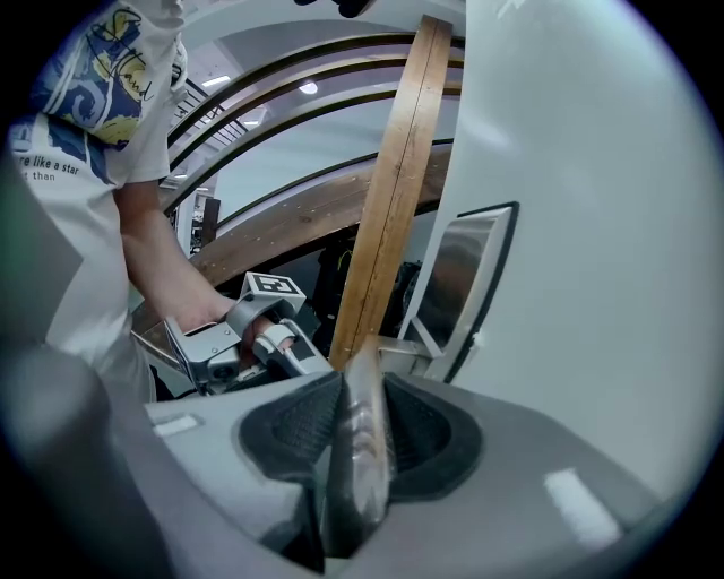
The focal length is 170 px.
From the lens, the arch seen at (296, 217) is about 59.5 cm away.
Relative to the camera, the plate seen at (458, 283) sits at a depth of 10.6 cm.
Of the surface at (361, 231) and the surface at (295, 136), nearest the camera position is the surface at (361, 231).
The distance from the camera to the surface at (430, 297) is 14.3 cm.
